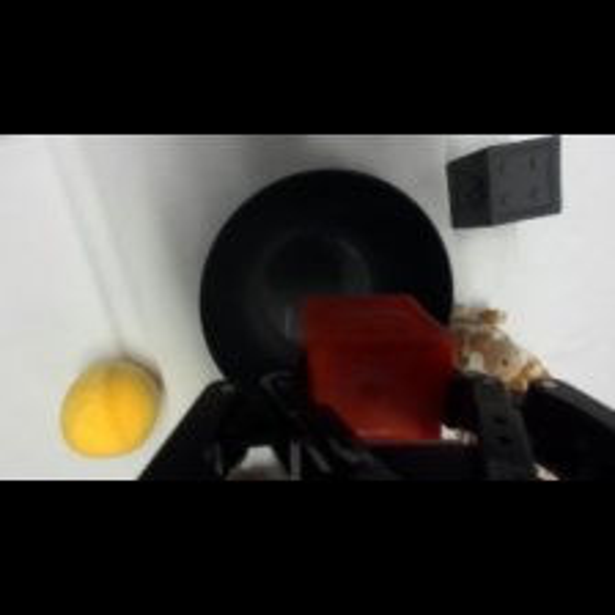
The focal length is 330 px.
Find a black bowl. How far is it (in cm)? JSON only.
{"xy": [322, 234], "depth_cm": 27.8}
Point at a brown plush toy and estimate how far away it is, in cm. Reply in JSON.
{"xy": [484, 347], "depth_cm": 25.7}
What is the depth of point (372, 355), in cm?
12.4
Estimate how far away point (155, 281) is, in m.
0.271
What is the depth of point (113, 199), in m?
0.257
